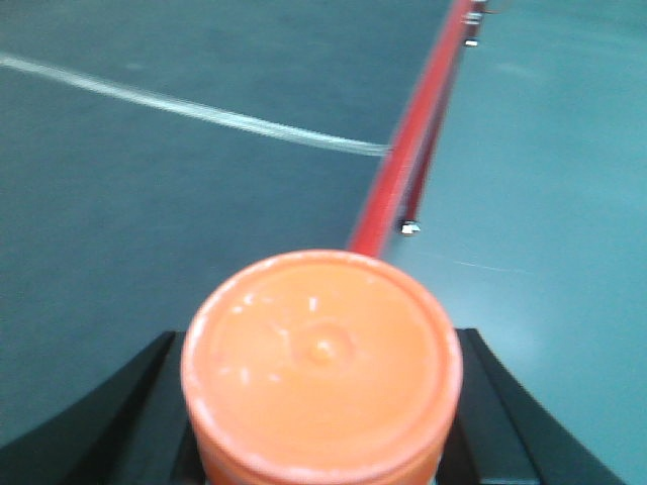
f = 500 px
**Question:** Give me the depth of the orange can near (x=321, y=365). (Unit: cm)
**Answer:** 8.9 cm.

